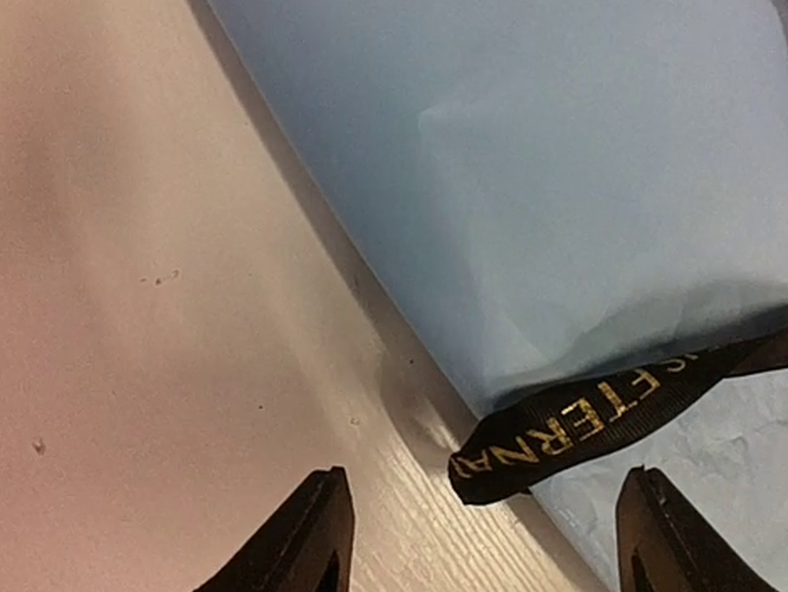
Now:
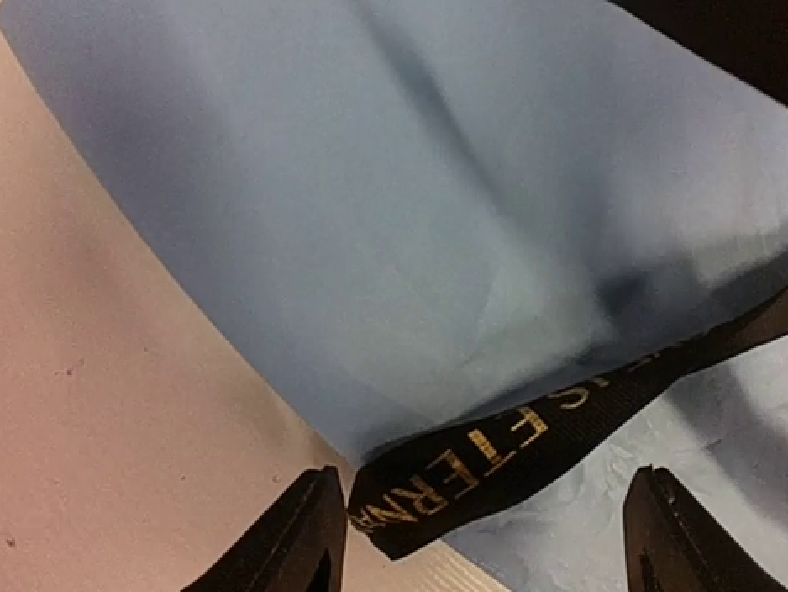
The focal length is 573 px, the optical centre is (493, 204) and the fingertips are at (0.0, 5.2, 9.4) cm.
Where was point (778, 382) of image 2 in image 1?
[780, 400]
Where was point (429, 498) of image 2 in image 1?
[558, 440]
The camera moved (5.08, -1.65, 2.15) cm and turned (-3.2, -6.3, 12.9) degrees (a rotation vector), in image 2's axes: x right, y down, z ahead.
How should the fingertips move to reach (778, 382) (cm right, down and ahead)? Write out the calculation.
In image 1: (780, 400)
Lens distortion: too large to triangulate
Estimated depth ≈ 16.4 cm
Right of the camera ≈ 9.3 cm
Down from the camera ≈ 5.8 cm
Offset = (right, down, depth) - fingertips = (9.3, 5.8, 16.4) - (0.0, 5.2, 9.4) = (9.3, 0.6, 7.0) cm
Would closing now pinch that exact spot? no
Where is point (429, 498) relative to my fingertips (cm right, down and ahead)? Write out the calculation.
In image 1: (558, 440)
Lens distortion: large, but it mostly cancels out here
With the camera's turn undone = (558, 440) rotated by (3.2, 6.3, -12.9) degrees = (668, 381)
Shift in x = 668 - 429 = 239 px
Pixels from centre = 668 - 493 = 175 px
Depth = (focal length * move right - pixels from centre * move ahead) / shift = (573 * 5.08 - 175 * 2.15) / 239 = (2910.84 - 376.25) / 239 = 2534.59 / 239 = 10.6 cm
Right of the camera ≈ -1.3 cm
Down from the camera ≈ 6.0 cm
Offset = (right, down, depth) - fingertips = (-1.3, 6.0, 10.6) - (0.0, 5.2, 9.4) = (-1.3, 0.8, 1.2) cm
Would closing now pinch that exact spot? maybe
